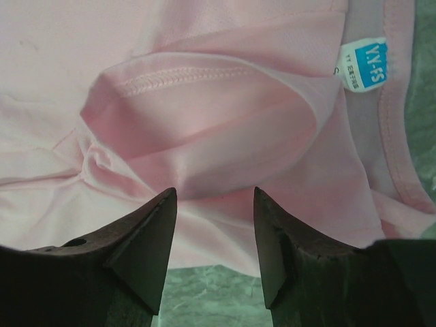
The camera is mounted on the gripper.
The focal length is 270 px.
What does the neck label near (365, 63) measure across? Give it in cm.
Roughly 2.4 centimetres.
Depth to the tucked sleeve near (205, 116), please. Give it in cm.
Roughly 15.7 centimetres.
